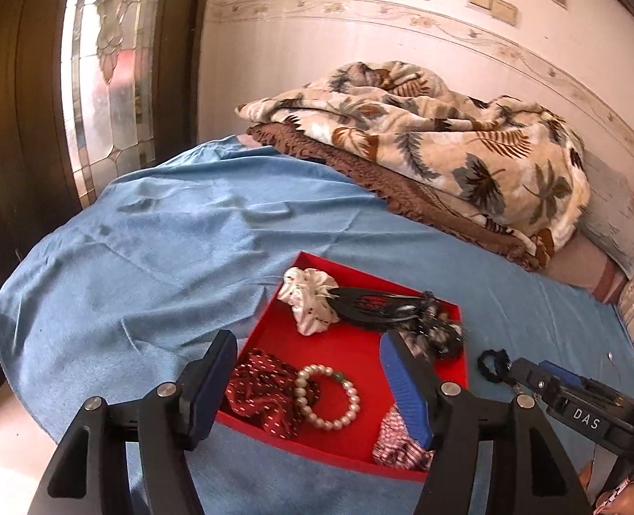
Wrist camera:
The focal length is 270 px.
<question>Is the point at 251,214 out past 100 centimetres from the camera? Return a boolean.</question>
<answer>false</answer>
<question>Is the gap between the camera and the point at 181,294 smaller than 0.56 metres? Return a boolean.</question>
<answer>true</answer>
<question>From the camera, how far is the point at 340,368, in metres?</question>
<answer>0.271 metres</answer>
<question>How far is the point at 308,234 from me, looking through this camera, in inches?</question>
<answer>17.4 inches</answer>
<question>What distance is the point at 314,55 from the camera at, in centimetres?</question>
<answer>76.7 centimetres</answer>
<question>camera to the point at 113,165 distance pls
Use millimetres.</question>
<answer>713 millimetres</answer>
